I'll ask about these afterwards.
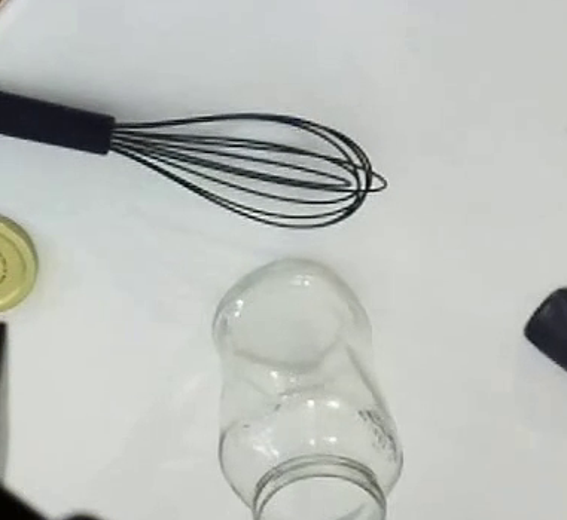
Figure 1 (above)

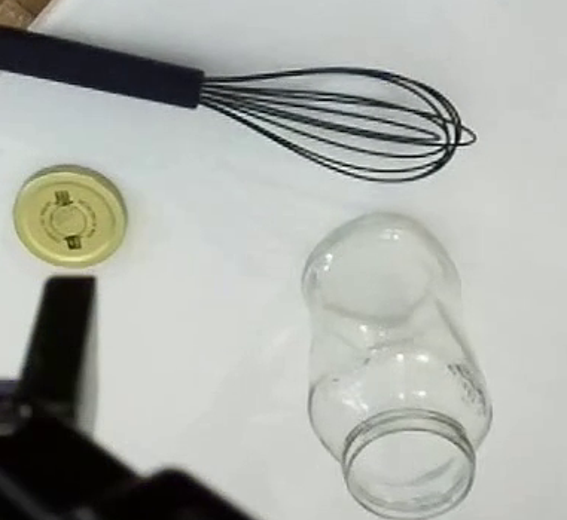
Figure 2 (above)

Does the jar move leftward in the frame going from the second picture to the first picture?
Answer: yes
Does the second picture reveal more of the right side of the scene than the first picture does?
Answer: no
